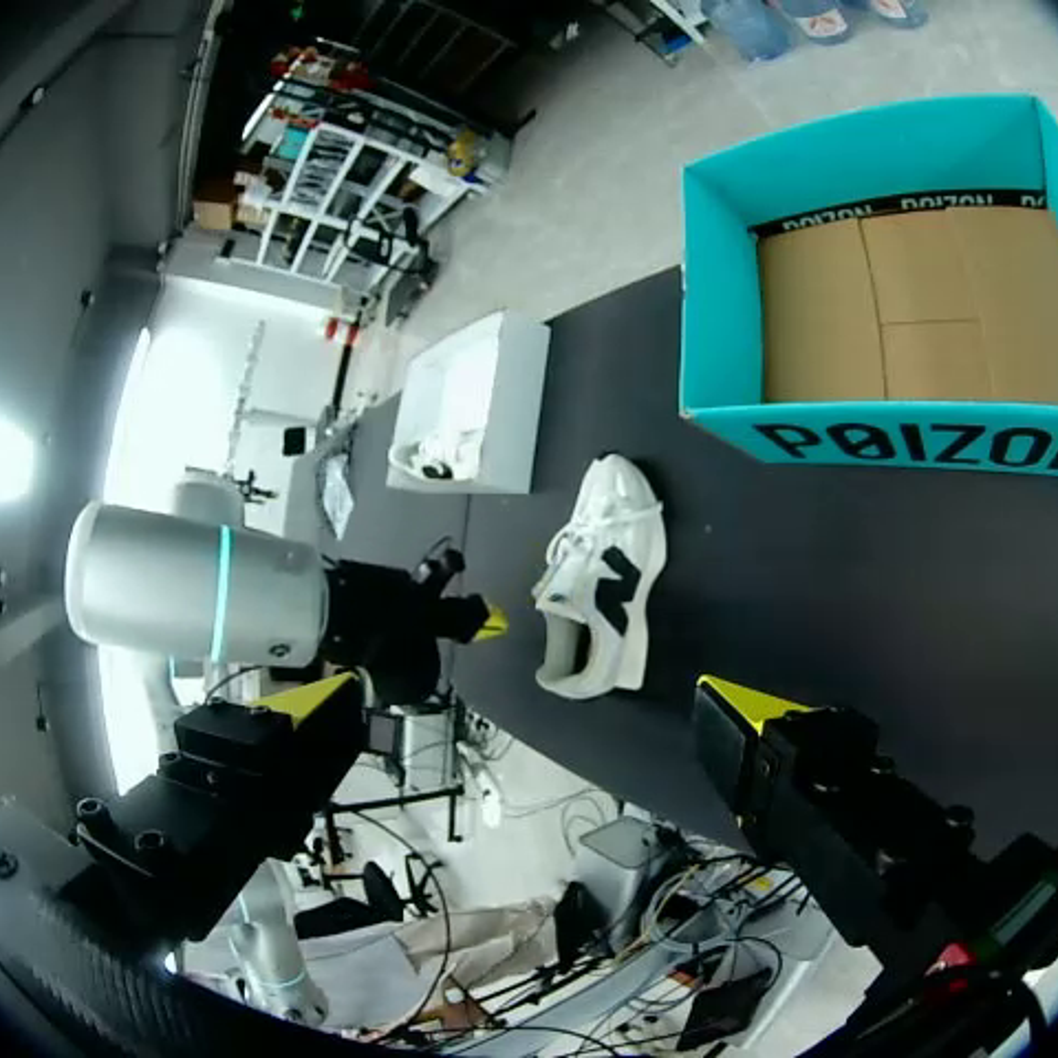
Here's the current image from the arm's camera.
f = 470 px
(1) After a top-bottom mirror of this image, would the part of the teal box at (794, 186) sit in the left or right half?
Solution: Right.
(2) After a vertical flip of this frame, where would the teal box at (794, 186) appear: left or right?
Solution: Right.
